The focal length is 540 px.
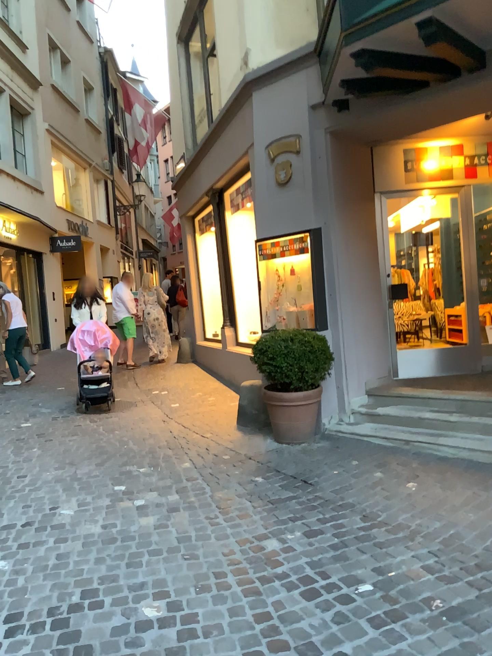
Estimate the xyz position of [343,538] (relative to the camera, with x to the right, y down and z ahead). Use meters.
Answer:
(0.54, 1.19, 2.98)

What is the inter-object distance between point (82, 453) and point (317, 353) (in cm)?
222

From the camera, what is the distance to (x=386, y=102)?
178 inches

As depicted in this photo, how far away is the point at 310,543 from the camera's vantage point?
2.94 meters

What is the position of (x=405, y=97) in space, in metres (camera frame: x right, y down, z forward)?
(1.30, -1.82, 4.43)

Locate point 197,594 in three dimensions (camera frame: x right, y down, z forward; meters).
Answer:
(-0.22, 1.25, 2.49)

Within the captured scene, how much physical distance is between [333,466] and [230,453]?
3.02ft

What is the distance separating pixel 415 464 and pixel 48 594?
8.95ft

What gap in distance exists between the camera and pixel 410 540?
2.92 metres

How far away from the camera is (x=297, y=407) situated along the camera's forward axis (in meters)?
4.73

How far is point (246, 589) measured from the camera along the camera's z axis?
252 cm

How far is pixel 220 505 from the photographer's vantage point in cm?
354

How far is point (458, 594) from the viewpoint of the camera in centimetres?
240

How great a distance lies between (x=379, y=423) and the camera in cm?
491

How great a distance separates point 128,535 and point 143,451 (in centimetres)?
167

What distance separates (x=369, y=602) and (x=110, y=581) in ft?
3.99

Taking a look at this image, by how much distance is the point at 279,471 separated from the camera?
13.5ft
